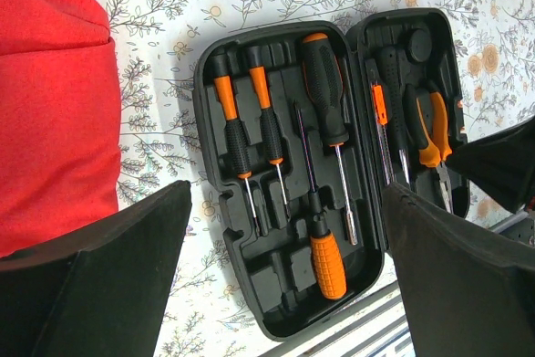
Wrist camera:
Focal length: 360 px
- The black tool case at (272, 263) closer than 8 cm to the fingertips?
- no
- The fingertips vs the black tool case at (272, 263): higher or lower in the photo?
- The fingertips are higher in the photo.
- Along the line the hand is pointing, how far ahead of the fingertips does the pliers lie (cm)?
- 16 cm or so.
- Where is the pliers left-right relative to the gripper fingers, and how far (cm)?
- Just about 16 cm right.
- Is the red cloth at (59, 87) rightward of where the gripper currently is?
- no
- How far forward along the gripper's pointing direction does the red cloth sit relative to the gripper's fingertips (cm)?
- Close to 7 cm.
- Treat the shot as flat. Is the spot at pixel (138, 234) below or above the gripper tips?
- In the shot, the spot at pixel (138, 234) is below the gripper tips.
